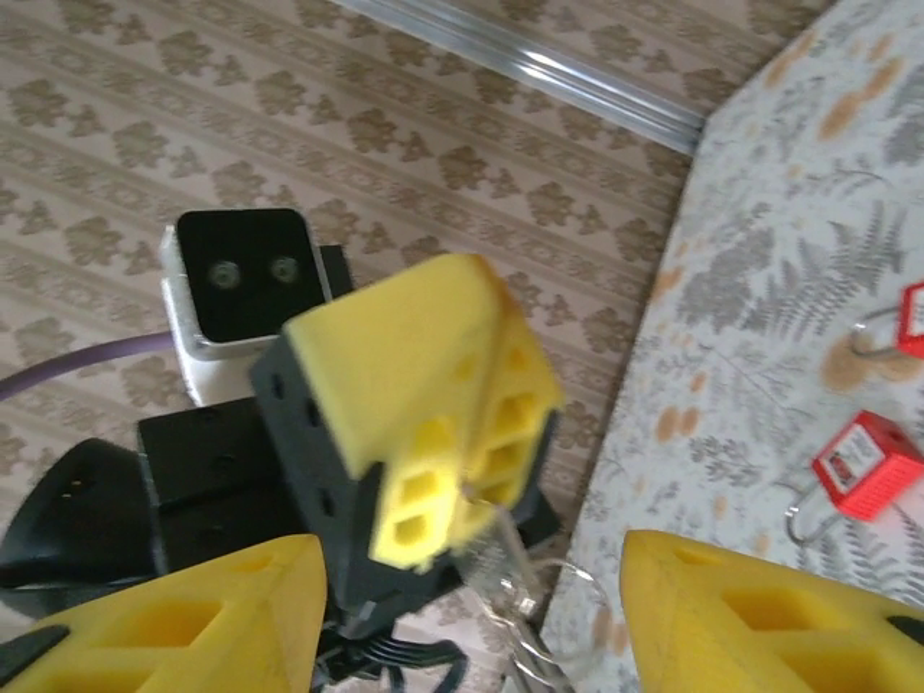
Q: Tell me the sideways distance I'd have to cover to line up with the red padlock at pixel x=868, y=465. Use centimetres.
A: right: 20.9 centimetres
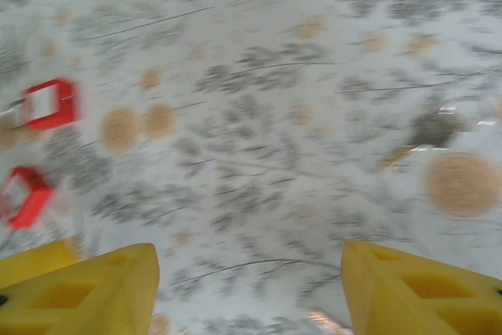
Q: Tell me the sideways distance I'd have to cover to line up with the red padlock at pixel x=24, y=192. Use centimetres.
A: left: 20.0 centimetres
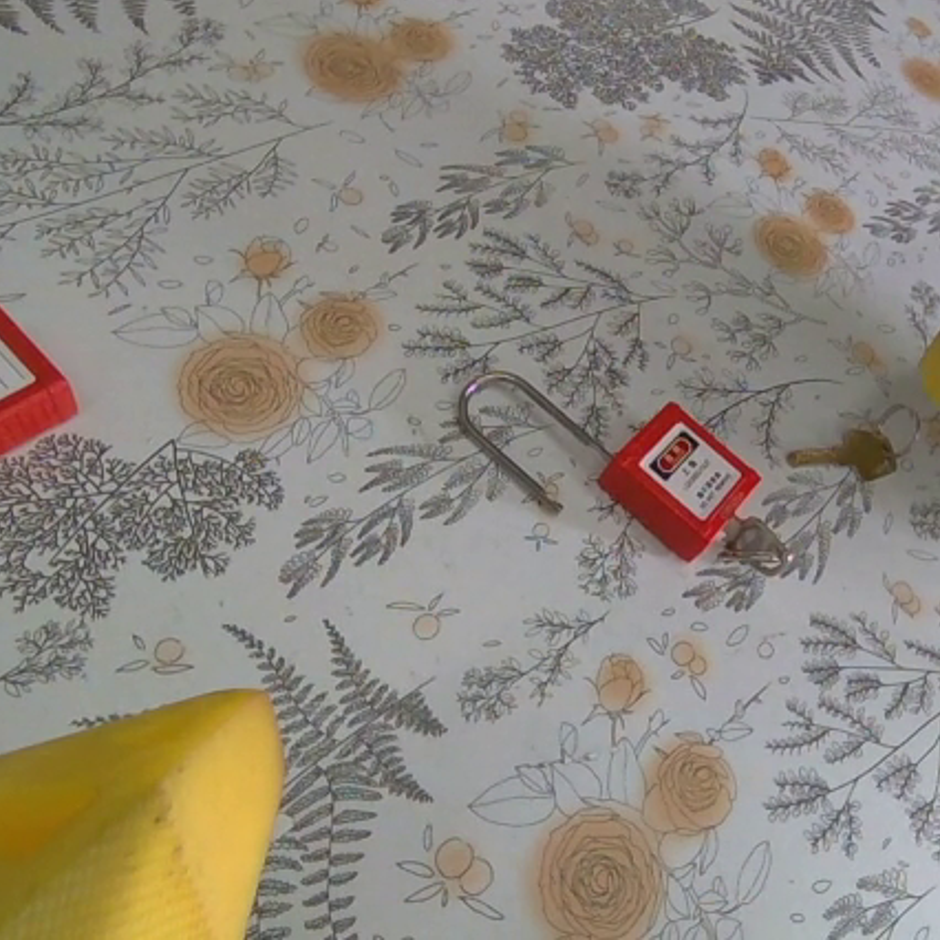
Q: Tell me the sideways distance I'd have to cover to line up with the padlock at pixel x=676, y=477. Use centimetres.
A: right: 2.5 centimetres
